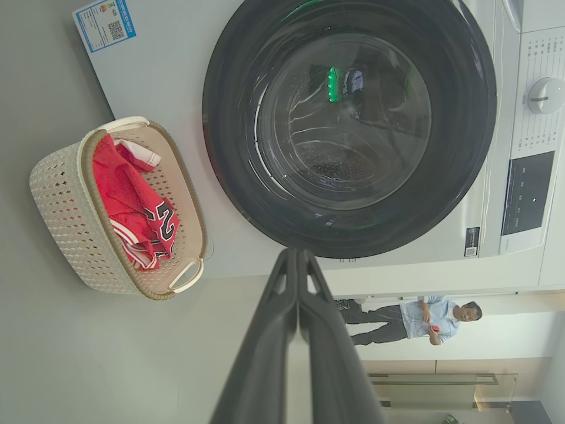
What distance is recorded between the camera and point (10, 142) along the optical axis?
1.355 ft

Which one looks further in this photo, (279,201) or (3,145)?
(279,201)

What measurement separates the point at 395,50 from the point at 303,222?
346 millimetres

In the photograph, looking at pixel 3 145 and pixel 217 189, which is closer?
pixel 3 145

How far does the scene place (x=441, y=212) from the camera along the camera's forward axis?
1.720ft

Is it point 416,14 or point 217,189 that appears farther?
point 217,189

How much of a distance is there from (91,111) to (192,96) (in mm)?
195

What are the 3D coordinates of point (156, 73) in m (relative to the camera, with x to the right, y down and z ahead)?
(-0.227, -0.251, 0.533)

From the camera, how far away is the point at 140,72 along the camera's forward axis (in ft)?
1.752

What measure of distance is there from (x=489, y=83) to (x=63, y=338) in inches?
31.55

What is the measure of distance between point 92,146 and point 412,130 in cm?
52.6

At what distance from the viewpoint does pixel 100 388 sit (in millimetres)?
541

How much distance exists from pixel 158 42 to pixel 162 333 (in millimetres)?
655

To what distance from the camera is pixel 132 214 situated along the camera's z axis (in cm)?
51.5

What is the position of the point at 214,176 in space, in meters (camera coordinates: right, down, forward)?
(-0.140, -0.073, 0.614)

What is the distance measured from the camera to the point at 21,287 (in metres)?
0.418

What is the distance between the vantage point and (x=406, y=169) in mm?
556

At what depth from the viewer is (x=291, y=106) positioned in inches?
22.20

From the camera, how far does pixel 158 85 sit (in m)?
0.540

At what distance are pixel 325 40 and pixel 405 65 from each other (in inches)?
5.69

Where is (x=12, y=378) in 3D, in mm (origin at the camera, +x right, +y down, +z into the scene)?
(-390, 240, 395)
